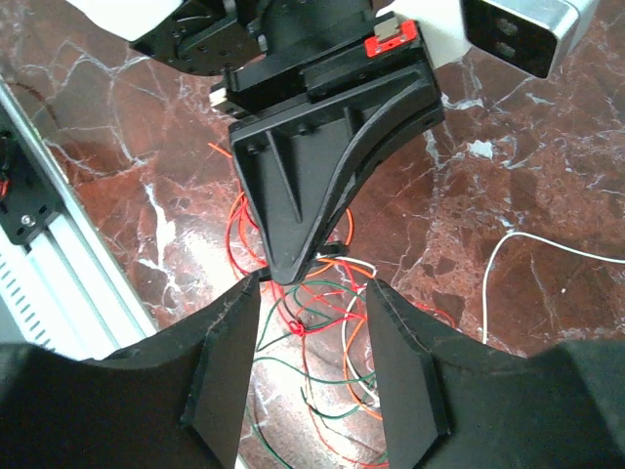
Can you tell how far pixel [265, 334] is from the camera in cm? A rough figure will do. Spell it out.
Thirty-four centimetres

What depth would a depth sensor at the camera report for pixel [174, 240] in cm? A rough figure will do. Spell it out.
Thirty-six centimetres

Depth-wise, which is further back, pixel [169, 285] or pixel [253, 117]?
Pixel [169, 285]

